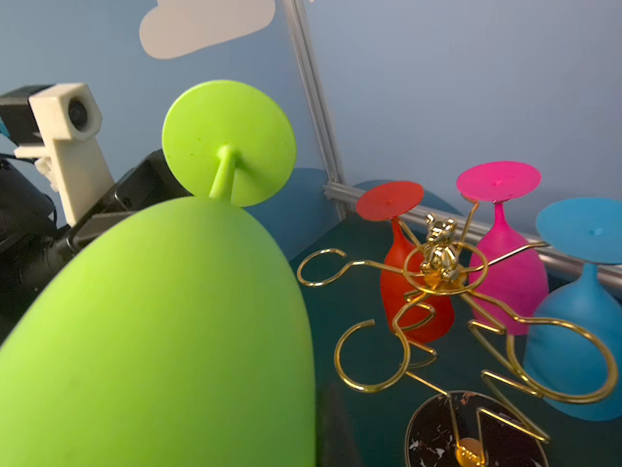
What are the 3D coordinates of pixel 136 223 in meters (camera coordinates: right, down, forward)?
(-0.039, -0.002, 0.075)

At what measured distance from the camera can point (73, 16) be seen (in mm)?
551

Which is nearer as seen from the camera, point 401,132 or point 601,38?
point 601,38

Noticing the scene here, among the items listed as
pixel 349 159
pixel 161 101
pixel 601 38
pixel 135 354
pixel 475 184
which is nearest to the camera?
pixel 135 354

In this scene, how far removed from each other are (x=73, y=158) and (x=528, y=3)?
56.3 cm

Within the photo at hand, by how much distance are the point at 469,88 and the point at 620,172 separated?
0.24m

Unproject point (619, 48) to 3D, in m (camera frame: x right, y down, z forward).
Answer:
(0.376, -0.212, 0.409)

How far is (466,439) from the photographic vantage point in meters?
0.45

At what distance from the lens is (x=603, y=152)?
1.575 ft

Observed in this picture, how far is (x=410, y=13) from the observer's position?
0.57 m

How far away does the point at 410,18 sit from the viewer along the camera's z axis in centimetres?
58.0

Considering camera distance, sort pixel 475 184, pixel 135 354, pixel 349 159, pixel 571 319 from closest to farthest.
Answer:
pixel 135 354
pixel 571 319
pixel 475 184
pixel 349 159

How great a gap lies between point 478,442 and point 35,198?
527mm

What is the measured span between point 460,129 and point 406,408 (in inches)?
17.69

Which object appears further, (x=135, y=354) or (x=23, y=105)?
(x=23, y=105)

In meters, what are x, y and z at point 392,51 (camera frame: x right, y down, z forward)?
(0.157, -0.331, 0.640)

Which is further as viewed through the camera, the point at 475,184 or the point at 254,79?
the point at 254,79

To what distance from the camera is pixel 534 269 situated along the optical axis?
374 millimetres

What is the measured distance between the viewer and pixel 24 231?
0.26 meters

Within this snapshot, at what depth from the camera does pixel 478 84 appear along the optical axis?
55.6 cm

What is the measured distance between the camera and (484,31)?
50.5 cm

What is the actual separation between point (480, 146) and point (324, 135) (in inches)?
16.33

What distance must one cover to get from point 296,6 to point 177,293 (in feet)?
2.81
